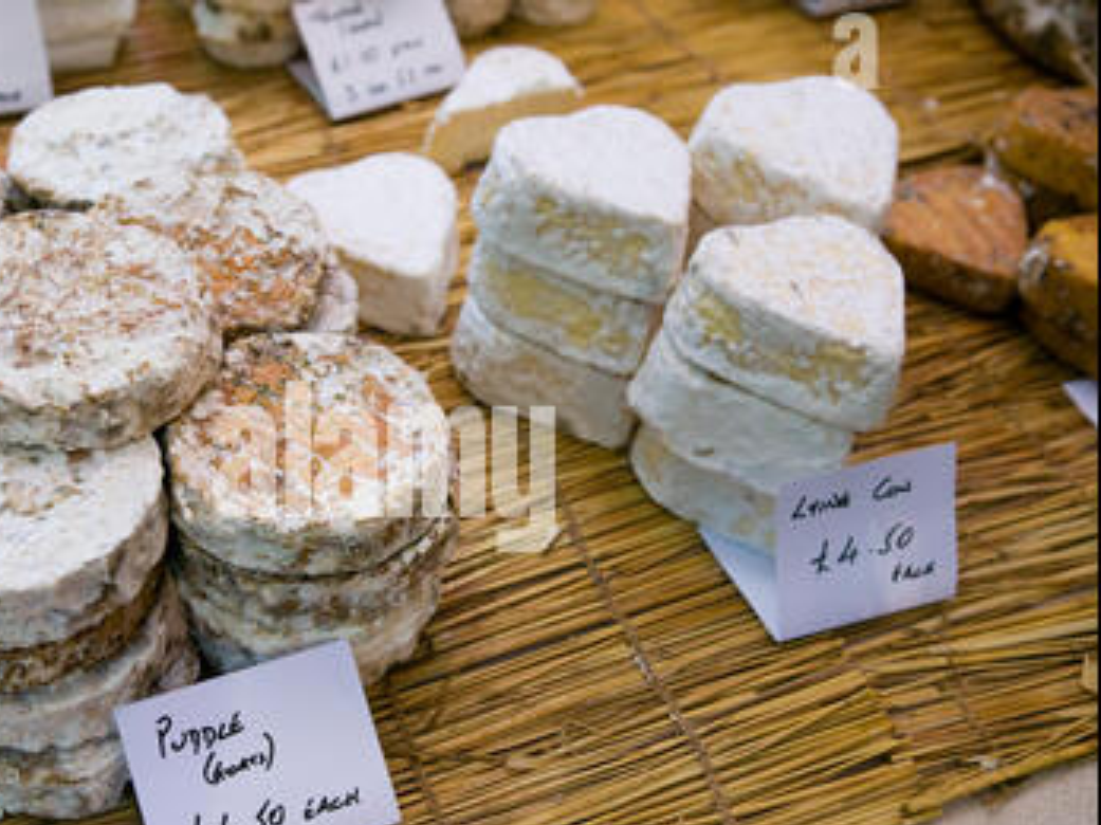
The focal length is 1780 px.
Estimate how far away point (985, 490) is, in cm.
62.3
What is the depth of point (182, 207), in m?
0.552
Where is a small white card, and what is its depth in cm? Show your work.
Location: (255, 769)
Opposite edges: (141, 810), (372, 725)
Apparent size = √((372 − 141)² + (810 − 725)²) = 246 px
Physical size ≈ 7.0 cm
Depth = focal length × physical size ÷ apparent size = 1780 × 7.0 ÷ 246 = 50.7 cm
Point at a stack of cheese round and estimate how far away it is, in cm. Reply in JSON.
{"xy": [17, 604], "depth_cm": 45.1}
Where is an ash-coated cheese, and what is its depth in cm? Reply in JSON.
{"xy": [1, 531], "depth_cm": 45.9}
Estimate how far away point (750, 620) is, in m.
0.586
